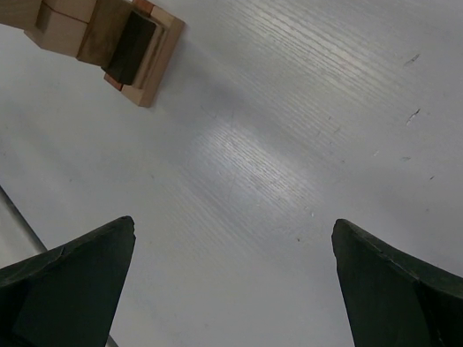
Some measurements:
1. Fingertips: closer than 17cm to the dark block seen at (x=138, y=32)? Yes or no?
no
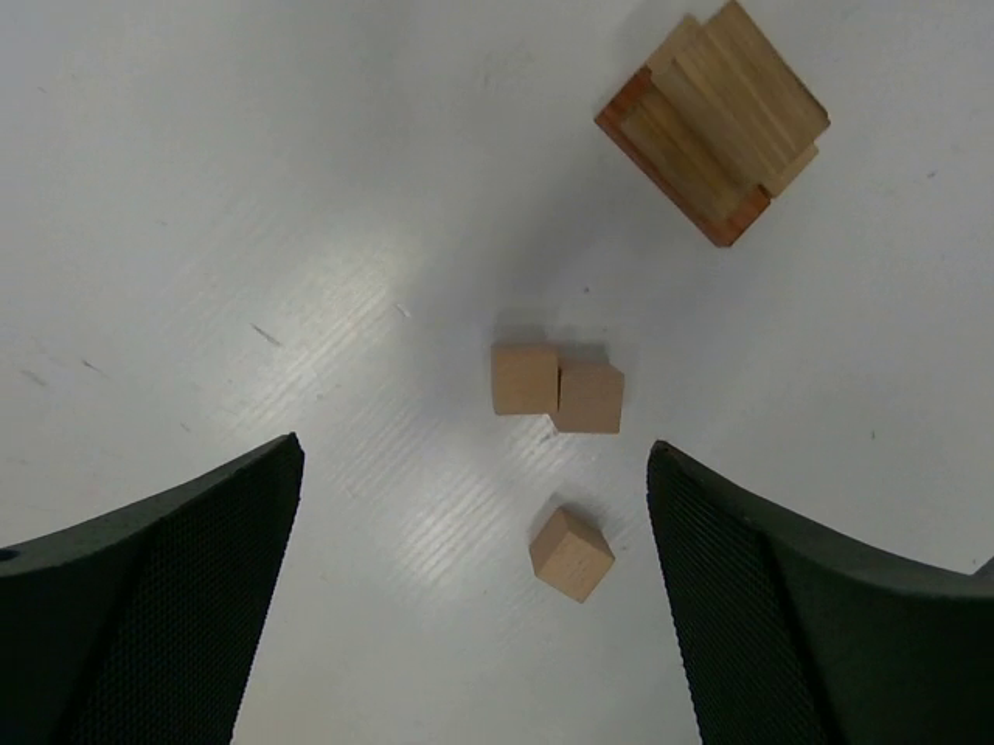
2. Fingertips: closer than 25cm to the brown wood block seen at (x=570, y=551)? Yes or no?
yes
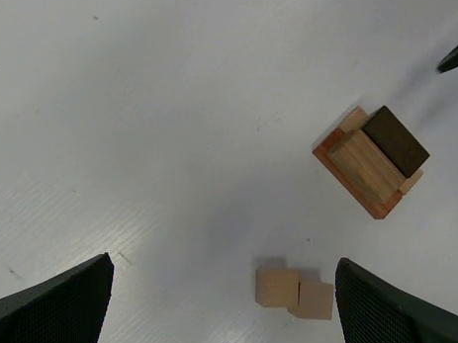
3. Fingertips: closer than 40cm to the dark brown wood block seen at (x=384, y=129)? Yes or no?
yes
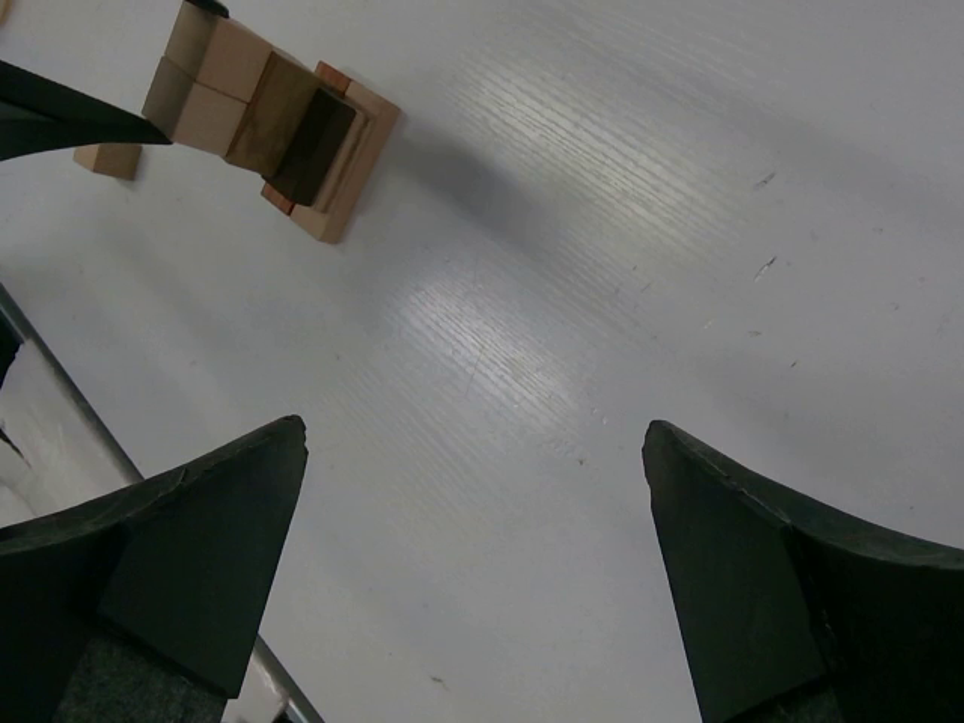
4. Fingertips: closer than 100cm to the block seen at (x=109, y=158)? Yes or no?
yes
